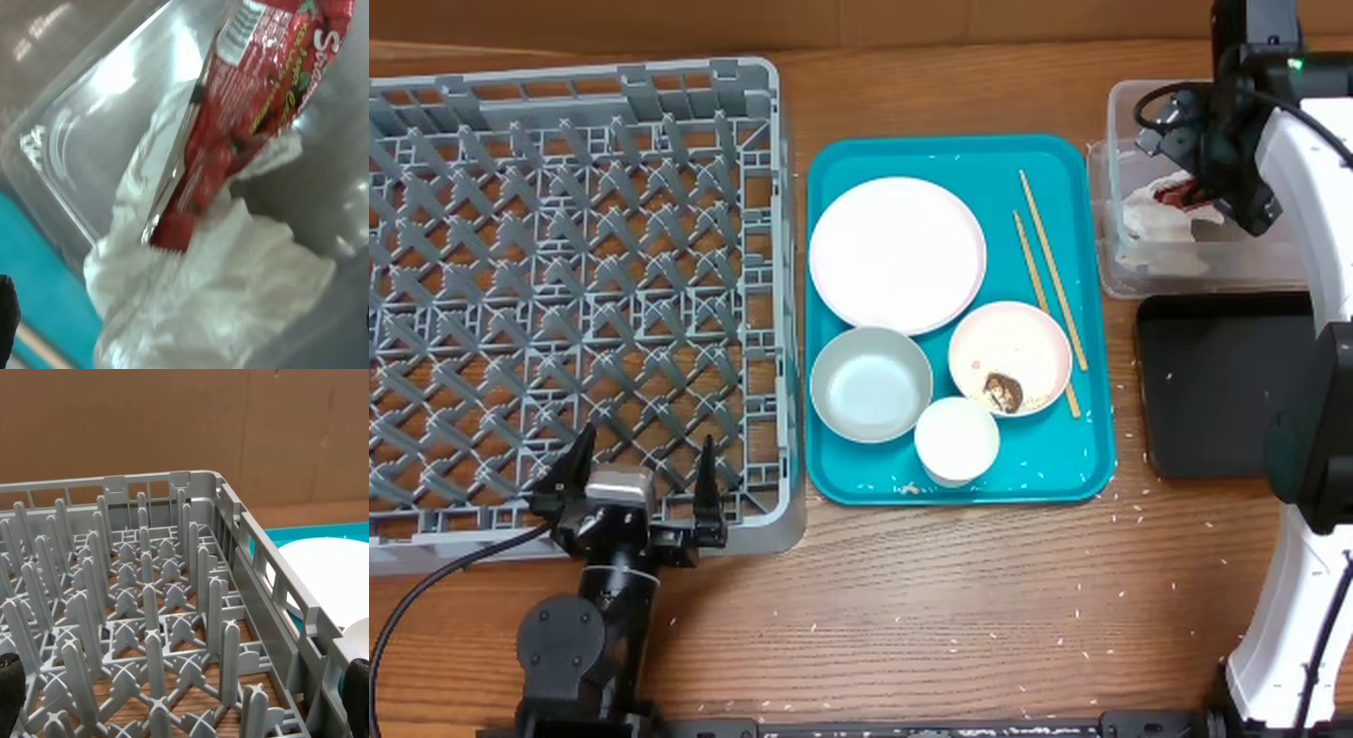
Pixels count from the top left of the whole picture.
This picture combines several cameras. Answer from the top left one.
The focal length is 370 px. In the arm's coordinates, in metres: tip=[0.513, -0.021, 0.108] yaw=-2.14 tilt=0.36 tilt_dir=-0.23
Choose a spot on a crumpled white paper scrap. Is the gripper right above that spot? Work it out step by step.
Crumpled white paper scrap: at (206, 272)
Spot straight below the gripper: (211, 228)
Gap right in the image: about -0.001 m
Gap up in the image: about -0.020 m
Image right, in the arm's axes = (cos(yaw), sin(yaw)) = (cos(-2.14), sin(-2.14)) = (-0.539, -0.842)
Image up, in the arm's axes = (-sin(yaw), cos(yaw)) = (0.842, -0.539)
Move = gap right * image right + gap up * image up = -0.001 * (-0.539, -0.842) + (-0.020) * (0.842, -0.539) = (-0.016, 0.012) m
Goal = tip + move = (0.513, -0.021) + (-0.016, 0.012) = (0.497, -0.009) m
Length of the move = sqrt((-0.016)^2 + 0.012^2) = 0.02000 m
Lined up (within 0.02 m)? 0.02000 >= 0.02, so no
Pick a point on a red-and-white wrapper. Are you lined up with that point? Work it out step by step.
Red-and-white wrapper: at (257, 82)
Spot straight below the gripper: (211, 228)
Gap right in the image: about 0.019 m
Gap up in the image: about 0.062 m
Image right, in the arm's axes = (cos(yaw), sin(yaw)) = (cos(-2.14), sin(-2.14)) = (-0.539, -0.842)
Image up, in the arm's axes = (-sin(yaw), cos(yaw)) = (0.842, -0.539)
Move = gap right * image right + gap up * image up = 0.019 * (-0.539, -0.842) + 0.062 * (0.842, -0.539) = (0.042, -0.049) m
Goal = tip + move = (0.513, -0.021) + (0.042, -0.049) = (0.555, -0.070) m
Length of the move = sqrt(0.042^2 + (-0.049)^2) = 0.065 m
Lined up (within 0.02 m)? 0.065 >= 0.02, so no
